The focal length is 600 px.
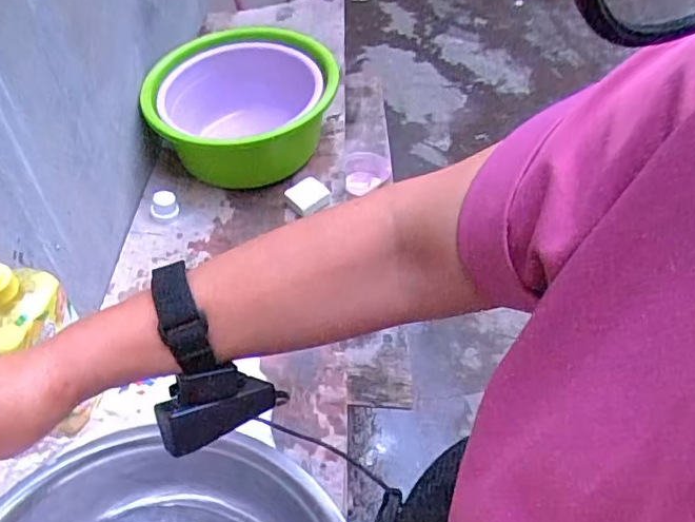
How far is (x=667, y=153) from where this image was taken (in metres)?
0.246

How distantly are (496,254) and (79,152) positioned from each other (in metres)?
0.856

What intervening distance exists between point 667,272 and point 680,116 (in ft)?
0.196

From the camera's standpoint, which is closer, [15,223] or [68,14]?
[15,223]

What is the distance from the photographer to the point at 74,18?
921 millimetres

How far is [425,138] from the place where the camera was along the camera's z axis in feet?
8.196

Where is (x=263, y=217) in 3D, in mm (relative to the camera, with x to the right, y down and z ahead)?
(-188, -94, 1302)

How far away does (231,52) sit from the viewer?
1446 mm

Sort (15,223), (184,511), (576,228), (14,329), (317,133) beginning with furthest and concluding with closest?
1. (317,133)
2. (15,223)
3. (184,511)
4. (14,329)
5. (576,228)

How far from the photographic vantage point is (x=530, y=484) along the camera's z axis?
277 mm

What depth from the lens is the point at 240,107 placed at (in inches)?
60.58

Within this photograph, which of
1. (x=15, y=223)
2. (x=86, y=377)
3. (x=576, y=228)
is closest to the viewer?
(x=576, y=228)

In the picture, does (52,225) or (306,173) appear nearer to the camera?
(52,225)

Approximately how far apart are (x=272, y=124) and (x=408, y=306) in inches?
53.37

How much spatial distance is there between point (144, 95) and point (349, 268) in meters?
1.055

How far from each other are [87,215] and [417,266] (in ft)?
2.689

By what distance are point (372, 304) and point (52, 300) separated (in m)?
0.347

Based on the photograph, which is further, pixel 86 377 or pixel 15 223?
pixel 15 223

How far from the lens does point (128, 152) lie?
1.185 metres

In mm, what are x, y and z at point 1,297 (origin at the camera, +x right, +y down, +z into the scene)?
(-308, 32, 495)

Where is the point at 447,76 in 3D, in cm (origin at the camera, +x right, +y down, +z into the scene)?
(42.5, -81.4, 276.7)

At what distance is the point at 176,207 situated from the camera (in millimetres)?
1253

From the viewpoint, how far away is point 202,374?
1.102ft
